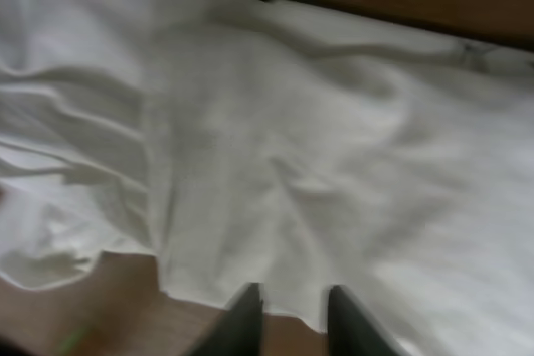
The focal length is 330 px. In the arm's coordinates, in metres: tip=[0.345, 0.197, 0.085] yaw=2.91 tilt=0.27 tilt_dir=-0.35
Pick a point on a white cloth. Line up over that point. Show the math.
White cloth: pixel (384, 172)
Spot straight below the gripper: (331, 203)
Offset right in the image ≈ 0.023 m
Offset up in the image ≈ 0.018 m
Image right, in the arm's axes = (cos(yaw), sin(yaw)) = (cos(2.91), sin(2.91)) = (-0.973, 0.230)
Image up, in the arm's axes = (-sin(yaw), cos(yaw)) = (-0.230, -0.973)
Move = offset right × image right + offset up × image up = 0.023 × (-0.973, 0.230) + 0.018 × (-0.230, -0.973) = (-0.027, -0.012) m
Target = tip + move = (0.345, 0.197) + (-0.027, -0.012) = (0.318, 0.185) m
Length of the move = √((-0.027)² + (-0.012)²) = 0.030 m
Lined up to begin with (within 0.02 m)? 0.030 ≥ 0.02, so no
